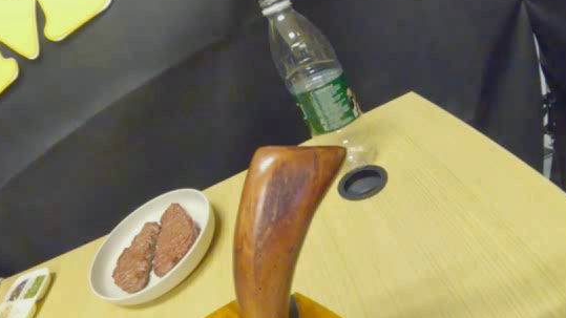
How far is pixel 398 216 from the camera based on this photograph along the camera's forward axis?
276 mm

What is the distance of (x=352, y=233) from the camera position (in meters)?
0.287

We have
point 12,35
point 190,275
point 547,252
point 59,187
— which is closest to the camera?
point 547,252

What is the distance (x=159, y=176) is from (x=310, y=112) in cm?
37.1

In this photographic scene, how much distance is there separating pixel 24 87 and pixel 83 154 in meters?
0.196

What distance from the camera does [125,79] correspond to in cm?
50.9

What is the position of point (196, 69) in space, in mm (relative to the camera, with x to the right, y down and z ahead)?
(-138, -165, 518)

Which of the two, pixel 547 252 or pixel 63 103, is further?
pixel 63 103

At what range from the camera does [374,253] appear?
0.254 metres

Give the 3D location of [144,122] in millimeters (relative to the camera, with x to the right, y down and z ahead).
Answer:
(-238, -73, 545)

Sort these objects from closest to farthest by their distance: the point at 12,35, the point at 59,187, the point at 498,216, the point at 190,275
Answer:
the point at 498,216, the point at 190,275, the point at 12,35, the point at 59,187

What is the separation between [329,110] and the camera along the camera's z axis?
12.94 inches

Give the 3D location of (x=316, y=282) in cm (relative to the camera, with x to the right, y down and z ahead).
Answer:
(2.8, 11.3, 25.6)

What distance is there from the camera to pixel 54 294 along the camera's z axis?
1.356 ft

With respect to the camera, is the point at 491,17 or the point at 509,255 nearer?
the point at 509,255

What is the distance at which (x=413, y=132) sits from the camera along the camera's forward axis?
37.6cm

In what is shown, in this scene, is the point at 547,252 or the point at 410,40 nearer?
the point at 547,252

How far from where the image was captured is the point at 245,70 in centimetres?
52.9

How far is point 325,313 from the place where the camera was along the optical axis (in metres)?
0.118

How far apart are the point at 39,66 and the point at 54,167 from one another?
22.5 cm

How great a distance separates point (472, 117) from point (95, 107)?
71.1 cm

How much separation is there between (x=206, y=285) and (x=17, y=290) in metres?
0.479

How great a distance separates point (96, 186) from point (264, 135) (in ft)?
1.131
